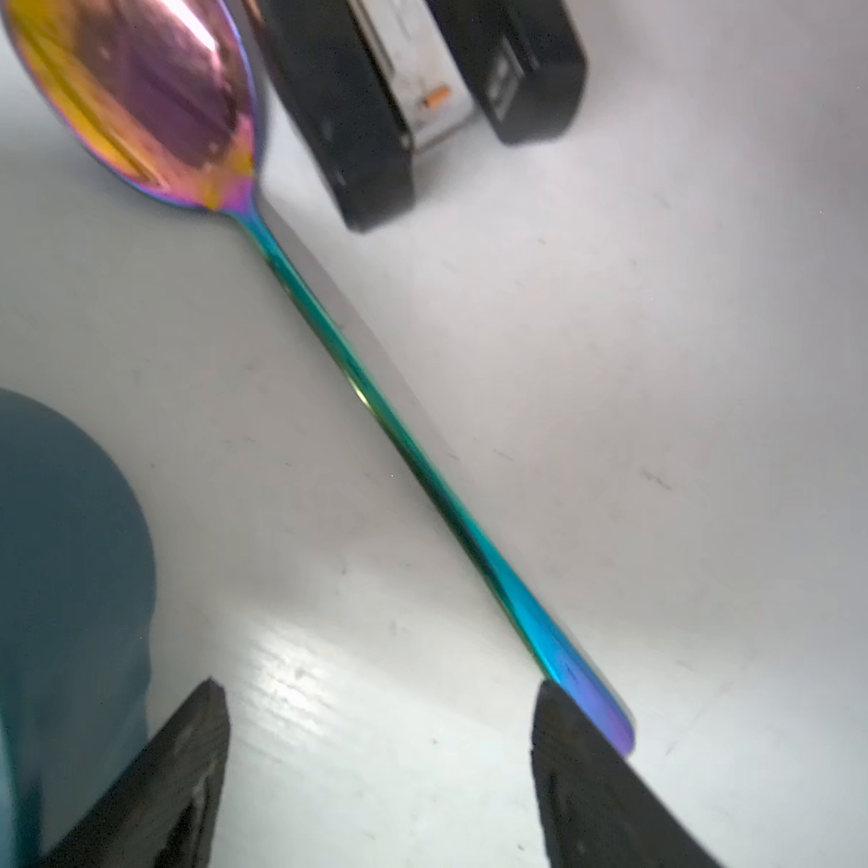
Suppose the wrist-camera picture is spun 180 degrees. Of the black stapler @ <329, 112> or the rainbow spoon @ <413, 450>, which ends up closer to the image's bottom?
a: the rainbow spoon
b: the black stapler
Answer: b
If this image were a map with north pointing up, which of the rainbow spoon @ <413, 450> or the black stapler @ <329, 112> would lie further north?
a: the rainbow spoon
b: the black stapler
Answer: b
